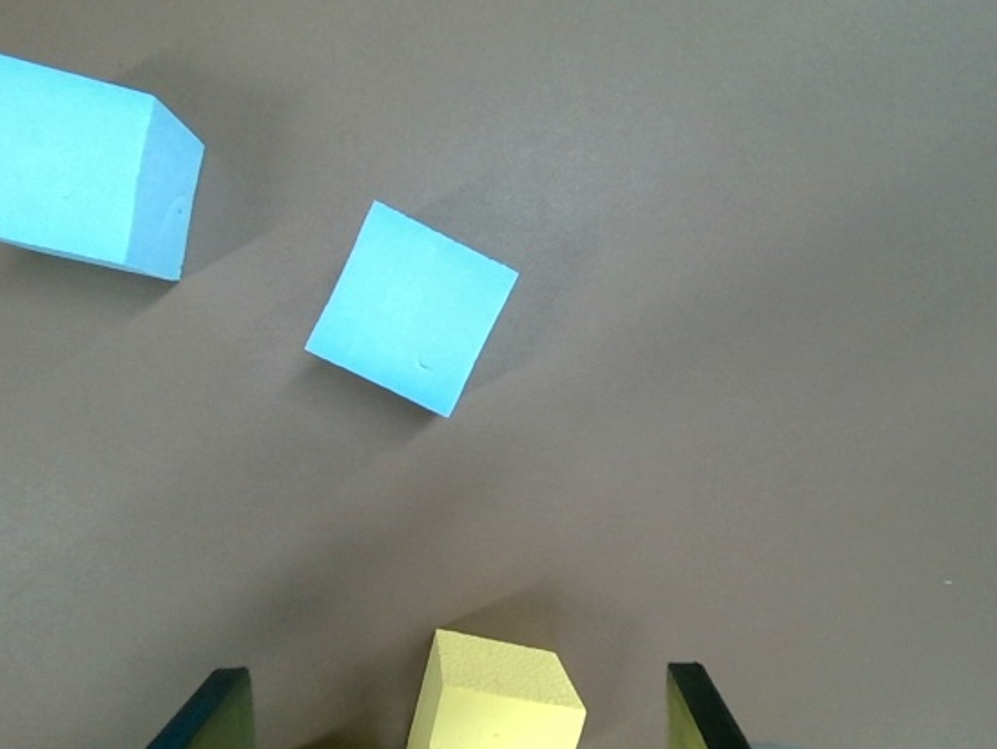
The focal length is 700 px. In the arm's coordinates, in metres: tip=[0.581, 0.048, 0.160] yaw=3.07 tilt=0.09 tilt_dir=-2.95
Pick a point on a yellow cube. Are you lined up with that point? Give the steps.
Yellow cube: pixel (499, 715)
Spot straight below the gripper: (447, 516)
Error right in the image ≈ 0.017 m
Error up in the image ≈ -0.068 m
Image right, in the arm's axes = (cos(yaw), sin(yaw)) = (cos(3.07), sin(3.07)) = (-0.997, 0.072)
Image up, in the arm's axes = (-sin(yaw), cos(yaw)) = (-0.072, -0.997)
Move = error right * image right + error up * image up = 0.017 * (-0.997, 0.072) + (-0.068) * (-0.072, -0.997) = (-0.012, 0.069) m
Target = tip + move = (0.581, 0.048) + (-0.012, 0.069) = (0.569, 0.117) m
Distance to move = sqrt((-0.012)^2 + 0.069^2) = 0.070 m
Lined up (within 0.02 m)? 0.070 >= 0.02, so no
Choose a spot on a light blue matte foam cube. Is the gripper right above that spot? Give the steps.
Light blue matte foam cube: pixel (77, 167)
Spot straight below the gripper: (447, 516)
Error right in the image ≈ -0.126 m
Error up in the image ≈ 0.141 m
Image right, in the arm's axes = (cos(yaw), sin(yaw)) = (cos(3.07), sin(3.07)) = (-0.997, 0.072)
Image up, in the arm's axes = (-sin(yaw), cos(yaw)) = (-0.072, -0.997)
Move = error right * image right + error up * image up = -0.126 * (-0.997, 0.072) + 0.141 * (-0.072, -0.997) = (0.115, -0.150) m
Target = tip + move = (0.581, 0.048) + (0.115, -0.150) = (0.696, -0.102) m
Distance to move = sqrt(0.115^2 + (-0.150)^2) = 0.189 m
Lined up (within 0.02 m)? 0.189 >= 0.02, so no
